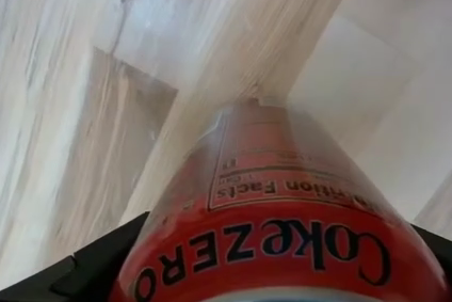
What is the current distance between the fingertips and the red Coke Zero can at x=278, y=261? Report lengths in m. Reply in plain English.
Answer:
The red Coke Zero can at x=278, y=261 lies roughly 0.06 metres from the fingertips.
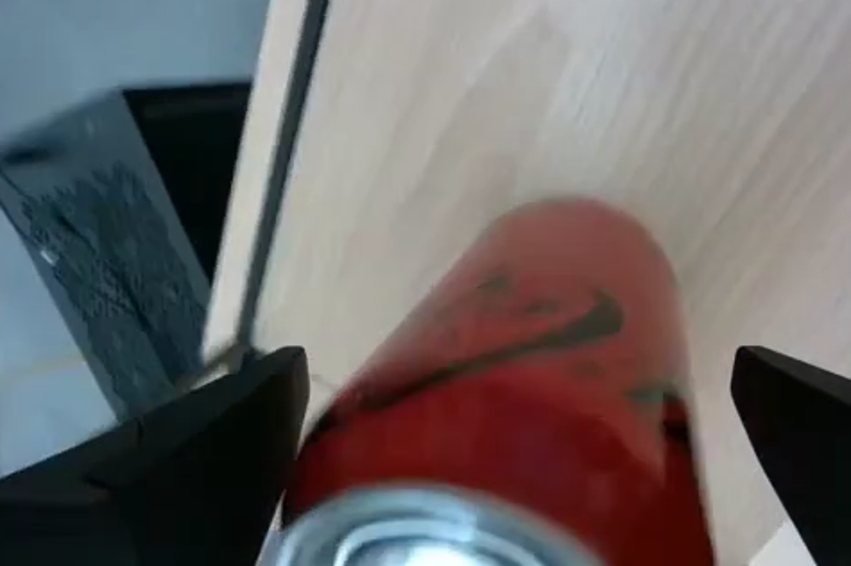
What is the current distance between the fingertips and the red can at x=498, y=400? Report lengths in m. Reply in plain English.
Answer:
The red can at x=498, y=400 lies roughly 0.03 metres from the fingertips.
